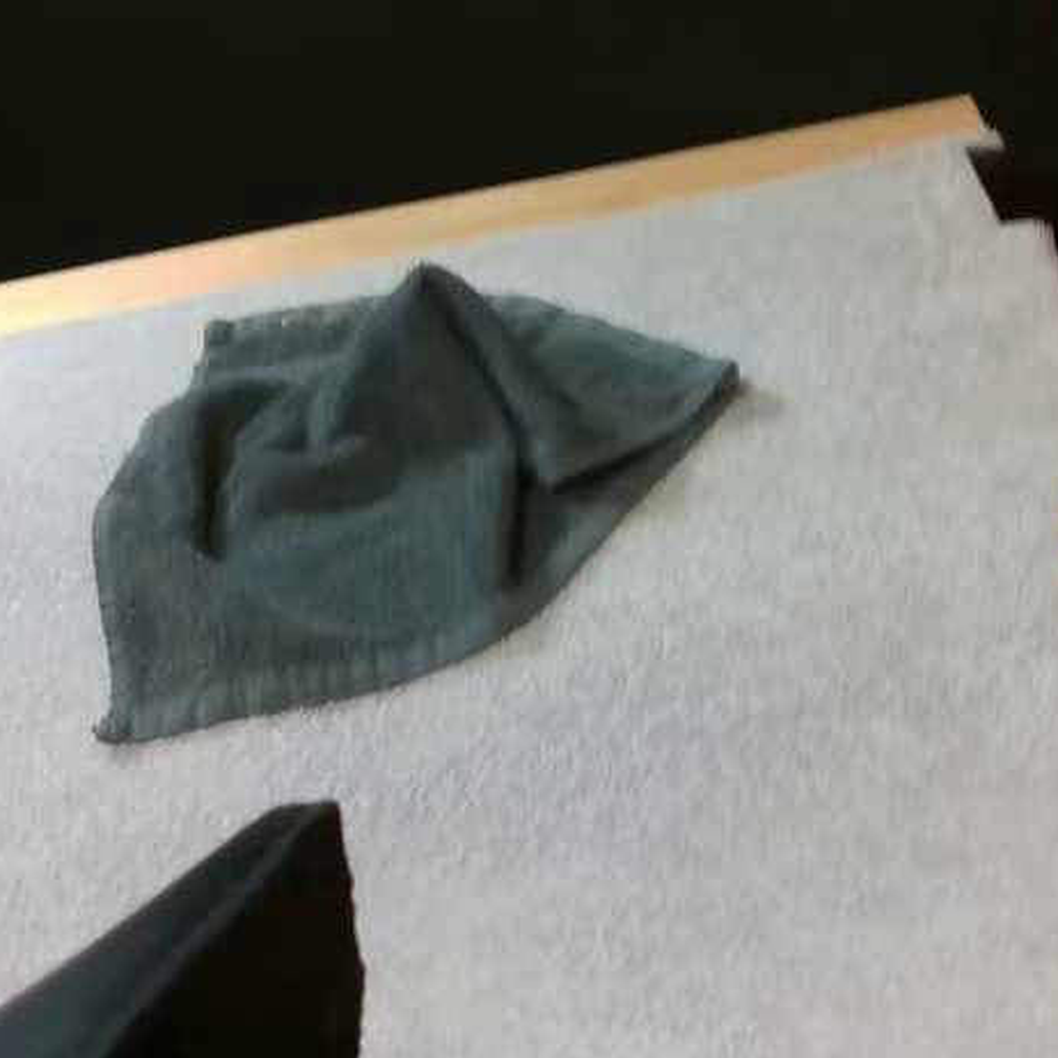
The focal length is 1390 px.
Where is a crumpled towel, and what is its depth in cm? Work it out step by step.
Location: (367, 491)
Opposite edges: (94, 560), (737, 387)
Span in the image = sqrt((737 - 94)^2 + (560 - 387)^2) = 666 px
Actual span: about 24.7 cm
Distance = focal length * actual span / span in the image = 1390 * 24.7 / 666 = 51.6 cm
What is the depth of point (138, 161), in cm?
93.1
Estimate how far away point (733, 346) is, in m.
0.578
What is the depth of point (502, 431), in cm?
52.3
